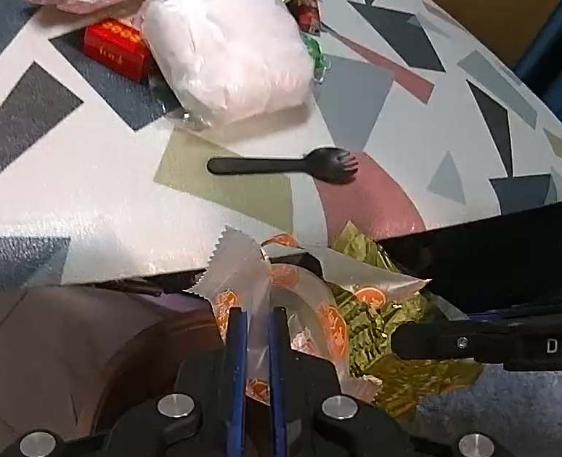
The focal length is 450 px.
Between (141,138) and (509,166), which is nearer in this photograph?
(141,138)

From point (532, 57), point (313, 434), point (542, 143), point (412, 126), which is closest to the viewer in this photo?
point (313, 434)

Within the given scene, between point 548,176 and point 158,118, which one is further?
point 548,176

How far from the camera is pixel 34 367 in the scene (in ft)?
1.950

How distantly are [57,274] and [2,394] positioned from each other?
1.690 ft

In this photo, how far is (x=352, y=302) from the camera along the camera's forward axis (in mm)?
212

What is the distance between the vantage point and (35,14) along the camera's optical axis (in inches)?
12.11

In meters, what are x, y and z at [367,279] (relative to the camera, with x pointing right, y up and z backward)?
(0.042, -0.025, -0.215)

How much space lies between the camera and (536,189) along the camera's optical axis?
0.398 m

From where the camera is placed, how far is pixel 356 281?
0.698ft

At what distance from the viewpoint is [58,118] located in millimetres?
254

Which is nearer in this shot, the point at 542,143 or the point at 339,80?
the point at 339,80

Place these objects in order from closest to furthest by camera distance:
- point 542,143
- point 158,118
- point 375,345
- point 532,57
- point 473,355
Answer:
1. point 473,355
2. point 375,345
3. point 158,118
4. point 542,143
5. point 532,57

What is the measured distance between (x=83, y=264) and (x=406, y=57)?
40.4 cm

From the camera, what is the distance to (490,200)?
0.359 metres

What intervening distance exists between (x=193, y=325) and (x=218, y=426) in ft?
1.025

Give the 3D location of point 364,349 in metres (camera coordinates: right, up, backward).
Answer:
(0.043, -0.061, -0.217)

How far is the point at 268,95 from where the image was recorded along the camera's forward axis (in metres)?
0.285

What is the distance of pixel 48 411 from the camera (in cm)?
56.6

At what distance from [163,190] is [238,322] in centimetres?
15.4

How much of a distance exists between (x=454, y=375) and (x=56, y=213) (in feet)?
0.767

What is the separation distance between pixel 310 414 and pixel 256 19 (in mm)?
263

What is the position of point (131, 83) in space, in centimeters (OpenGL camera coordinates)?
(-10.6, 10.3, -29.4)
